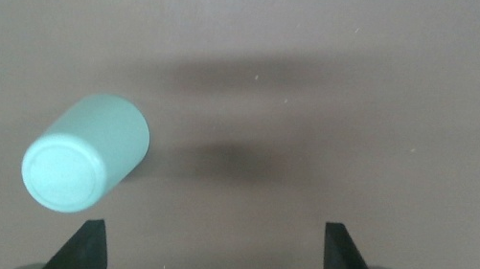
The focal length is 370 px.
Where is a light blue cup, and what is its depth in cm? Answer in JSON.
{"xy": [98, 142], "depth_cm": 24.9}
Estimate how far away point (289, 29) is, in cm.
30.3
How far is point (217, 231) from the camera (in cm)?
34.4
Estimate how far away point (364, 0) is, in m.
0.298
